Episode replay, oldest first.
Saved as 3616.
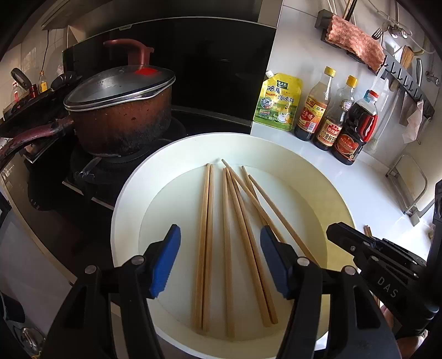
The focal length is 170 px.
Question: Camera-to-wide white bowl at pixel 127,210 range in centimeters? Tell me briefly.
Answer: Maybe 15.8 centimetres.

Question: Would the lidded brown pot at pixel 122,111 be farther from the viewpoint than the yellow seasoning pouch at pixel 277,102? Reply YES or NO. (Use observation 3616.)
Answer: NO

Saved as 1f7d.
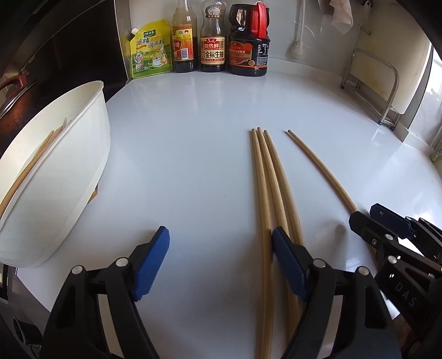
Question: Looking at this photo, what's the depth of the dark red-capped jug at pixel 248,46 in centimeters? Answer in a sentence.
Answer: The depth is 27.8 centimetres.

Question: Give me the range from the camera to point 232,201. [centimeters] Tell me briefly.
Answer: Depth: 14.1 centimetres.

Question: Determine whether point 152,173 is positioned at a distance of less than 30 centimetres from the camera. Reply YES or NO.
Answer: YES

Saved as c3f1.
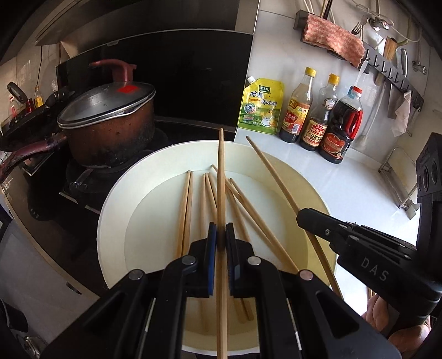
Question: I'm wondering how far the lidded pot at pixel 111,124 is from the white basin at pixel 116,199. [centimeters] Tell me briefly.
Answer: Looks like 10.6 centimetres.

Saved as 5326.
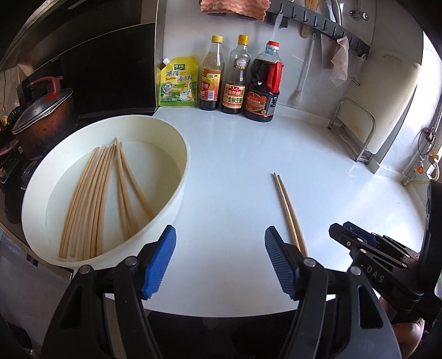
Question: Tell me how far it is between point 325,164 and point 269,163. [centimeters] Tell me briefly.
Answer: Best guess: 17.8 centimetres.

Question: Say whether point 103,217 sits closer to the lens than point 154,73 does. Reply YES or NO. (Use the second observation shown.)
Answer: YES

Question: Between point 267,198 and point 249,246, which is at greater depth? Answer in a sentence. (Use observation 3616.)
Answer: Point 267,198, it's more distant.

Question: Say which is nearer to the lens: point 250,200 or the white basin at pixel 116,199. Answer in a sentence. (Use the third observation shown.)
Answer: The white basin at pixel 116,199 is in front.

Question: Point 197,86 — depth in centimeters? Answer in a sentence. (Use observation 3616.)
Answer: It's 41.9 centimetres away.

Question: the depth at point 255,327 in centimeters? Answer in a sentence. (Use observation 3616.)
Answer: I'd estimate 12.9 centimetres.

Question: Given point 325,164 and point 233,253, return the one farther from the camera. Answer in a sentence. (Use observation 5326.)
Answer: The farther one is point 325,164.

